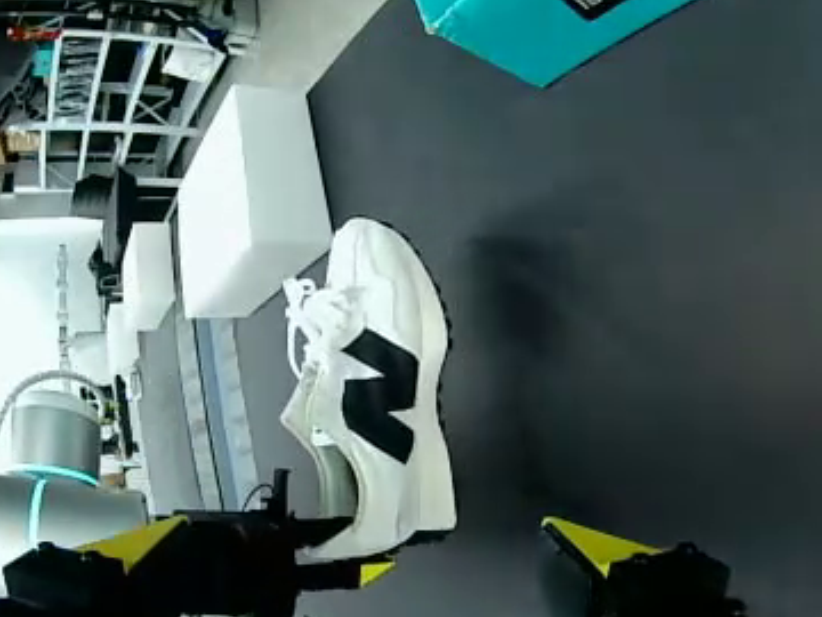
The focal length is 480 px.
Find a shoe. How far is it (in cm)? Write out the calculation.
Location: (371, 327)
Opposite edges: (358, 220), (373, 553)
Size in pixels = sqrt((373 - 358)^2 + (553 - 220)^2) = 333 px
Real size ≈ 28.1 cm
Depth = focal length * real size / size in pixels = 480 * 28.1 / 333 = 40.5 cm
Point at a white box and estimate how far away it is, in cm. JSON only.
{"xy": [254, 225], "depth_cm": 64.7}
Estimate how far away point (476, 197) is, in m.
0.498
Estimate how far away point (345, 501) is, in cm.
37.3
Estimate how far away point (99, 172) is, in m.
4.219
